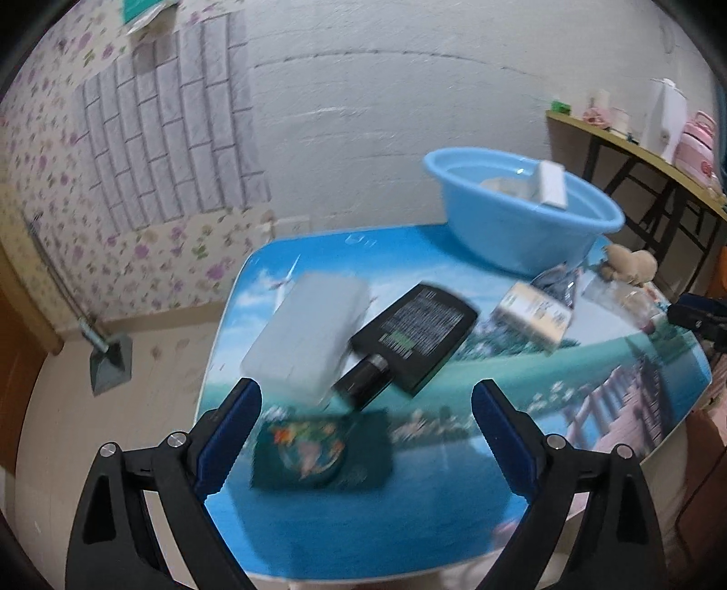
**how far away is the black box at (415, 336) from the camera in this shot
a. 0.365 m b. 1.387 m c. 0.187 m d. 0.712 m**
c

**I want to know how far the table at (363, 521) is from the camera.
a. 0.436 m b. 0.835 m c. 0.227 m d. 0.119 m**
d

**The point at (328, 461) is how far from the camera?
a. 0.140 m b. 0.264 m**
a

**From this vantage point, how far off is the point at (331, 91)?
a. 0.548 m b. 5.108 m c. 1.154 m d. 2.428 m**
a

